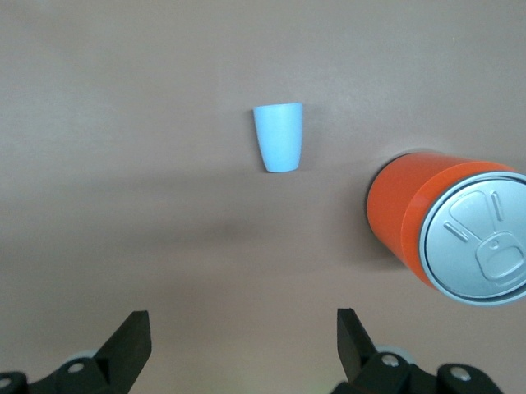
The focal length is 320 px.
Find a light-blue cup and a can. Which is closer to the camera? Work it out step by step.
Light-blue cup: pixel (278, 121), depth ≈ 47.9 cm
Can: pixel (448, 213), depth ≈ 36.5 cm
Compare the depths: 36.5 < 47.9
Answer: can
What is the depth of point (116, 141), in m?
0.57
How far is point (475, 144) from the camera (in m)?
0.54
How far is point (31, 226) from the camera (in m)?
0.61
